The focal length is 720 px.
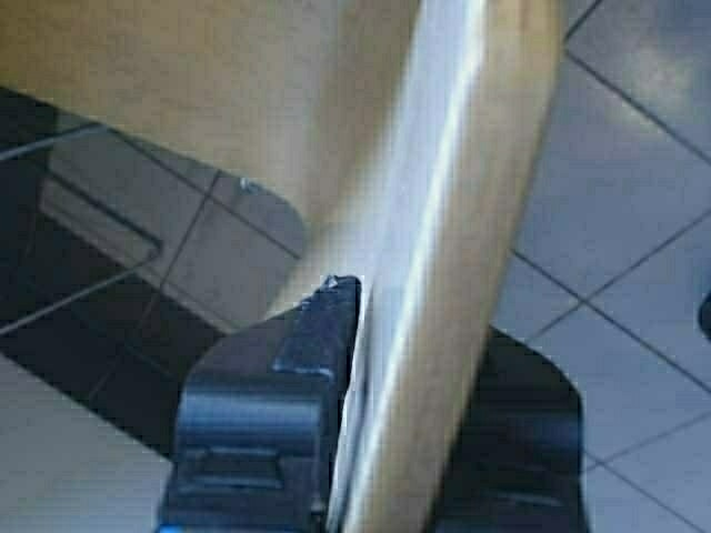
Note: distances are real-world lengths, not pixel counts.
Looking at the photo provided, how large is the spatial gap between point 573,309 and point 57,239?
908 mm

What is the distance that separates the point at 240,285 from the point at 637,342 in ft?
2.12

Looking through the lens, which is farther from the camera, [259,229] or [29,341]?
[29,341]

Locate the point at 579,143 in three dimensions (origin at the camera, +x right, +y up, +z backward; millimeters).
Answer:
(236, 126, -882)

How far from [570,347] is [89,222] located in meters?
0.82

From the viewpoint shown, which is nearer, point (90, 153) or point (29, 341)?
point (90, 153)

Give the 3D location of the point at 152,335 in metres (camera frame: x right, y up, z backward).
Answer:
(-0.458, -0.176, -1.414)

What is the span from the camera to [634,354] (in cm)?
107.0

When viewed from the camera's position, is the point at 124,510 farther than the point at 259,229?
Yes

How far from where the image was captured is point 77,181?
1172mm

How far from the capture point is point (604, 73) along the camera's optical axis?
818 millimetres

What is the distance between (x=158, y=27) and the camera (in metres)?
0.43

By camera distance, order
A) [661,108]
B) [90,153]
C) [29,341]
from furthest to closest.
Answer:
1. [29,341]
2. [90,153]
3. [661,108]

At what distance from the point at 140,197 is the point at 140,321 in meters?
0.33

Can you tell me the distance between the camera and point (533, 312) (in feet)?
3.54

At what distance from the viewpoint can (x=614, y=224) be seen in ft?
3.08

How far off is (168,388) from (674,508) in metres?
1.02

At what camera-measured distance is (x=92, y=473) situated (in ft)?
5.19

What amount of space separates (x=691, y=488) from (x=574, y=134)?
707 mm

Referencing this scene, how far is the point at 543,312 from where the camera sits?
1.07 m

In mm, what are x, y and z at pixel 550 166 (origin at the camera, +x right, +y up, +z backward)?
(208, 102, -914)

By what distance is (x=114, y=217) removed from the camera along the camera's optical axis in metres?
1.20

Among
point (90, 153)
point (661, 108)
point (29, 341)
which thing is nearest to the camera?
point (661, 108)
